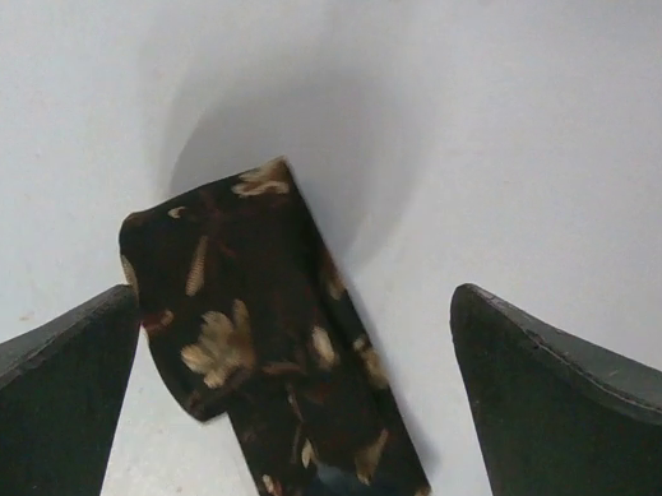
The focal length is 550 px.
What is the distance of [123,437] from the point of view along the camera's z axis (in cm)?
26.5

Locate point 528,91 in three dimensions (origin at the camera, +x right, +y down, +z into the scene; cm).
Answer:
(8.5, -6.8, 24.2)

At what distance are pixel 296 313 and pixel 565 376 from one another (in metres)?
0.105

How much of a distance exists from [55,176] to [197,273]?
104 millimetres

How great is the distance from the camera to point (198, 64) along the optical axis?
23.3cm

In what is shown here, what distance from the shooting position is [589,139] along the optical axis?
0.247 metres

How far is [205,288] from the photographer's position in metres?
0.185

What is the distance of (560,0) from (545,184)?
7.8 centimetres

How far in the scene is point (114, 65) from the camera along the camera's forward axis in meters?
0.231

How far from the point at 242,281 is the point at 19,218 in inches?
5.13

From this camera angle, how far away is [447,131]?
0.244 metres

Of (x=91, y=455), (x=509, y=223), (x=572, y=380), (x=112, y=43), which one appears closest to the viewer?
(x=572, y=380)

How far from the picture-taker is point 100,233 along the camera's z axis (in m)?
0.245

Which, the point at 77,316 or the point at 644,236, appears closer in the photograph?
the point at 77,316

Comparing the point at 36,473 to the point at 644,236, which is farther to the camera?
the point at 644,236

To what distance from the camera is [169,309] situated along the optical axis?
0.603 feet

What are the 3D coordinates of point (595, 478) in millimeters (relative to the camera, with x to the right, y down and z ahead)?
(37, 33, 81)

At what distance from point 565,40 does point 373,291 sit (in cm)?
13.7

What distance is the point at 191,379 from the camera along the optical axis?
186mm

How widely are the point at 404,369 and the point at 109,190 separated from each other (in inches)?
6.30

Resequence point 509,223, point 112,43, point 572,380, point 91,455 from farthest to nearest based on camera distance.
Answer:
point 509,223, point 112,43, point 91,455, point 572,380

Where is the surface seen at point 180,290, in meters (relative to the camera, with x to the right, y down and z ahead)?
(-0.052, 0.014, 0.185)

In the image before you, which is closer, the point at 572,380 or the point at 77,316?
the point at 572,380
